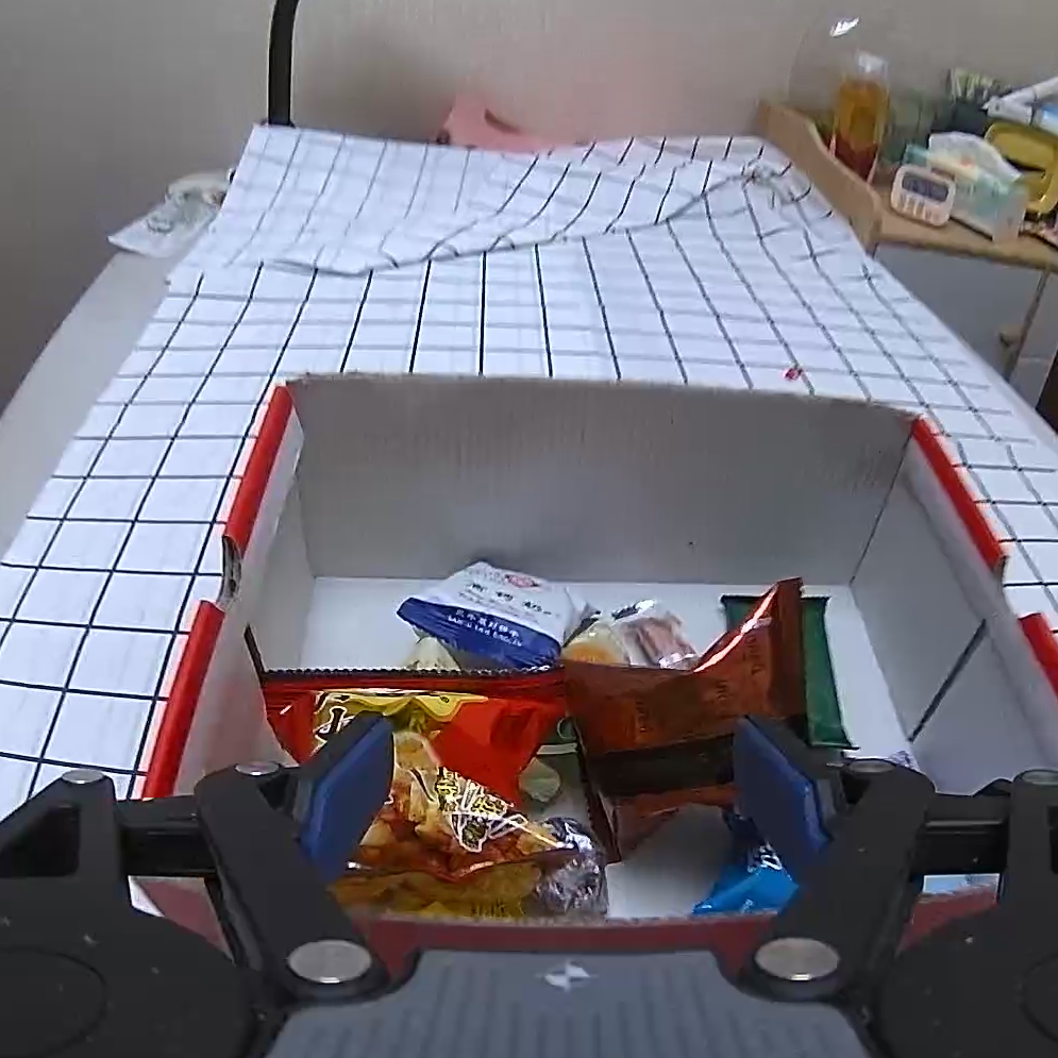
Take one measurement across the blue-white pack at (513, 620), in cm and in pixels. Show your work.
Real size ≈ 6.0 cm
Edges: (420, 592), (569, 637)
Size in the image = √((569 − 420)² + (637 − 592)²) = 156 px
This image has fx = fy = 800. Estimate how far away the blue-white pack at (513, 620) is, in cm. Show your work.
Depth = focal length × real size ÷ size in the image = 800 × 6.0 ÷ 156 = 30.8 cm
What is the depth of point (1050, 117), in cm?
90.1
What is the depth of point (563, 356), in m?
0.55
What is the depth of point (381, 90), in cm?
88.3
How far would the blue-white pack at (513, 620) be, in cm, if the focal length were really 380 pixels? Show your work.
Depth = focal length × real size ÷ size in the image = 380 × 6.0 ÷ 156 = 14.6 cm
